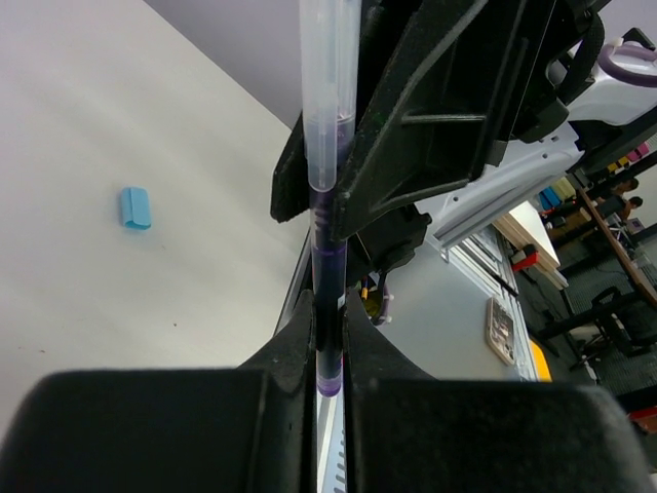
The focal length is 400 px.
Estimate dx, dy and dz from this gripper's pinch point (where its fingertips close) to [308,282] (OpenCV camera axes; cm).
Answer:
(-2.9, 2.3, 33.5)

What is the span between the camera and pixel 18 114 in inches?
13.84

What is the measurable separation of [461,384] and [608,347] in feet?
14.731

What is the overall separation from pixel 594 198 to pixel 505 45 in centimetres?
488.5

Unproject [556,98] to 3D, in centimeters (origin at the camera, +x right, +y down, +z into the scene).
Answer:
(13.2, -8.9, 23.6)

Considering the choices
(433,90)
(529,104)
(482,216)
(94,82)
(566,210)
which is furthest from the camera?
(566,210)

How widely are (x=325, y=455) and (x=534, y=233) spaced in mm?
942

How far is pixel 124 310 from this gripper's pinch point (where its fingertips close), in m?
0.246

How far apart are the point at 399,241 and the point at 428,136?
30.0 centimetres

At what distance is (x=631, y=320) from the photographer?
3.292m

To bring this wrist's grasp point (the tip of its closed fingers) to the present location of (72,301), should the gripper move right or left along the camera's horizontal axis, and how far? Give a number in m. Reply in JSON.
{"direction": "left", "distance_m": 0.196}

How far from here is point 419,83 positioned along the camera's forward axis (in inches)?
4.31

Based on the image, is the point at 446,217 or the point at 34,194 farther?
the point at 446,217

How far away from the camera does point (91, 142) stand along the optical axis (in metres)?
0.388

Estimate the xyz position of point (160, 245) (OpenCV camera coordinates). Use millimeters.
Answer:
(-164, -2, 380)

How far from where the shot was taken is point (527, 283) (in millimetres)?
4002

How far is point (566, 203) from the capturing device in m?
4.263

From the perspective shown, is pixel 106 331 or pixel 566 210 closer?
pixel 106 331

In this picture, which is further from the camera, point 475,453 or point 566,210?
point 566,210

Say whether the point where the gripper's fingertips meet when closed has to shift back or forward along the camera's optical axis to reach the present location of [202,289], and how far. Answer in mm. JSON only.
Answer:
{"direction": "forward", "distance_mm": 237}

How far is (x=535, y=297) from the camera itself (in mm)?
3955

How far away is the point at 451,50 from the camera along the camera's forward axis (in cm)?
12.6

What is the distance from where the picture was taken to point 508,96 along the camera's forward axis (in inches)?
5.41

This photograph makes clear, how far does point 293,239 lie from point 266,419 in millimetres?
477

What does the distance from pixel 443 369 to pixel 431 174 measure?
1.694 ft

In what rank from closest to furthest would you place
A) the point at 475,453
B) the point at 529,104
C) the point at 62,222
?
the point at 475,453
the point at 529,104
the point at 62,222

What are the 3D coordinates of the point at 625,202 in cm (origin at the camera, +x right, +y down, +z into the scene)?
(270.3, -42.5, 369.3)
